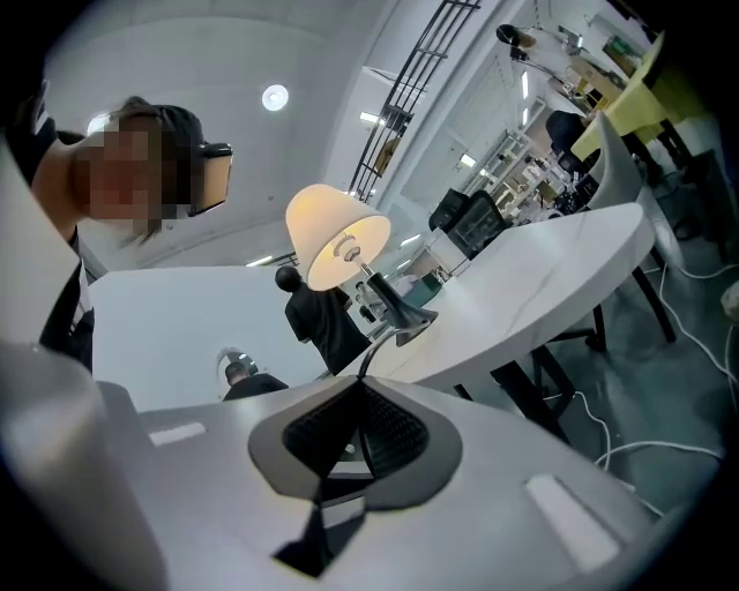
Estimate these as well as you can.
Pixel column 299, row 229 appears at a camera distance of 12.1 inches.
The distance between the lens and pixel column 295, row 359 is 74.3 inches.
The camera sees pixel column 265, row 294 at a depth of 84.2 inches.
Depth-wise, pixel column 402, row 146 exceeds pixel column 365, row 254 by 79.8 inches.
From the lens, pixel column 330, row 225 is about 10.5 inches away.
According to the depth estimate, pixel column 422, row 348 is 7.6 inches from the camera.
